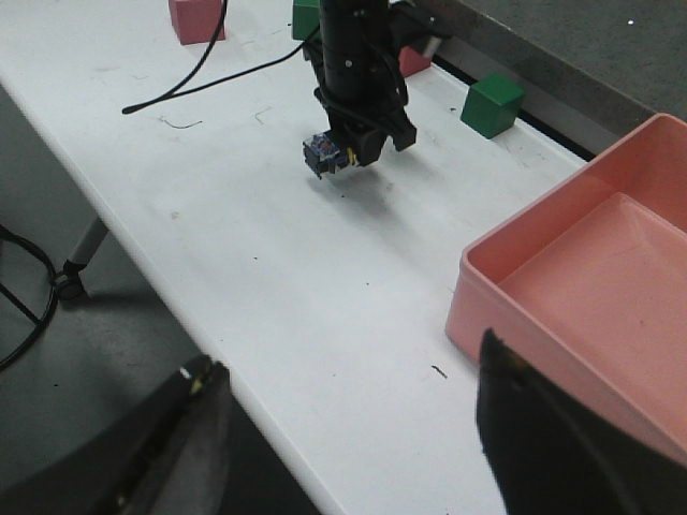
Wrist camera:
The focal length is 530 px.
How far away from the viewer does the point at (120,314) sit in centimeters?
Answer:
Roughly 126.9 centimetres.
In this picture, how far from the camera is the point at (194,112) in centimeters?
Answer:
Approximately 62.4 centimetres.
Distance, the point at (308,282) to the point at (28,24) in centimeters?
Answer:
That's roughly 54.8 centimetres.
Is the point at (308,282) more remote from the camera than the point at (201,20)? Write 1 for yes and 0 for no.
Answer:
0
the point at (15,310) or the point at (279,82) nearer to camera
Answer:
Pretty sure it's the point at (279,82).
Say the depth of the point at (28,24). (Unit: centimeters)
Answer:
It's 70.3 centimetres away.
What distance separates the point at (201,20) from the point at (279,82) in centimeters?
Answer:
Best guess: 13.2 centimetres.
